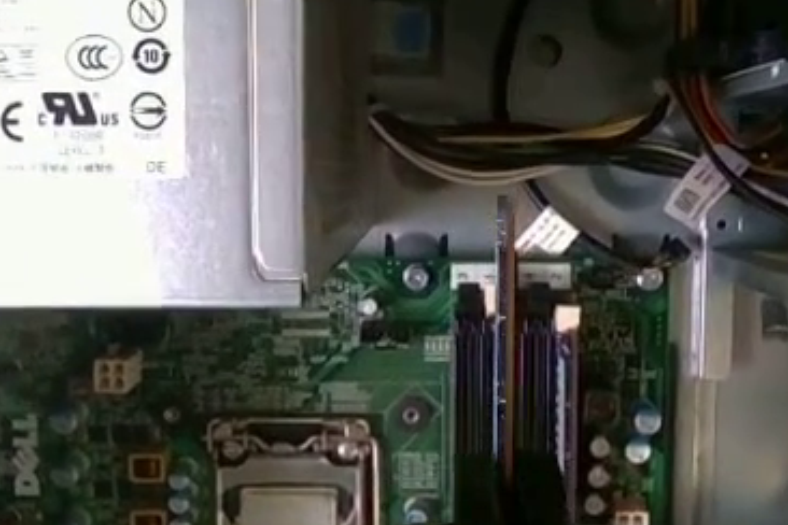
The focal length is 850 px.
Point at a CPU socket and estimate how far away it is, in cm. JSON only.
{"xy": [296, 476], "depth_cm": 26.4}
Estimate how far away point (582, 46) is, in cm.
26.9
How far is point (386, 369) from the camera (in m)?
0.266
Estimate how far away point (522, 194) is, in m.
0.269
